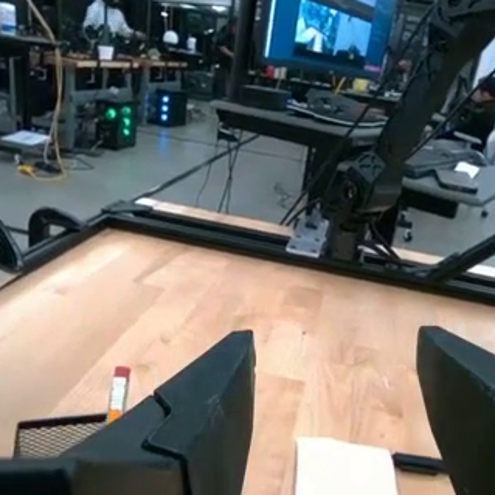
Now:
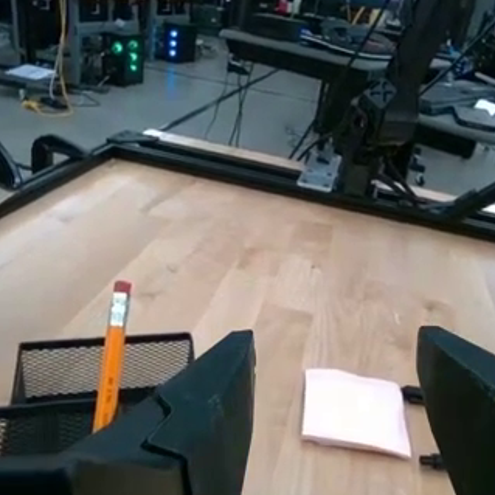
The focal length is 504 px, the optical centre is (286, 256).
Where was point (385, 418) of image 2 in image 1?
[377, 486]
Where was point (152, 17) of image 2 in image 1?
[145, 85]
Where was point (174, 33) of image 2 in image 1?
[166, 99]
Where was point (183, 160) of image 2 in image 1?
[176, 229]
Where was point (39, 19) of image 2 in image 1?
[36, 88]
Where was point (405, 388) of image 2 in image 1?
[396, 455]
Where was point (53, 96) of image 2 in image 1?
[47, 161]
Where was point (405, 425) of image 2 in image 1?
out of view
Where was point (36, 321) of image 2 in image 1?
[32, 397]
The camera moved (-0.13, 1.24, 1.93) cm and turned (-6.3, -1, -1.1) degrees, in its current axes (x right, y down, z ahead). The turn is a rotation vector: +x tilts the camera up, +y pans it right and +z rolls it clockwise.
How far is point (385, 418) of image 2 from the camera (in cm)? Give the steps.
Same point in image 1: (377, 486)
Lens distortion: small
With the camera's turn undone = (377, 486) rotated by (6.3, 1, 1.1) degrees = (378, 424)
Parallax in x = 378 - 385 = -7 px, too small to triangulate
Depth ≈ 36.3 cm
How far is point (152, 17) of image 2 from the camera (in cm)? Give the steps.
Same point in image 1: (145, 85)
Lens distortion: small
With the camera's turn undone = (145, 85) rotated by (6.3, 1, 1.1) degrees = (152, 19)
Parallax in y = 19 - 17 = 2 px, too small to triangulate
Depth ≈ 490.6 cm
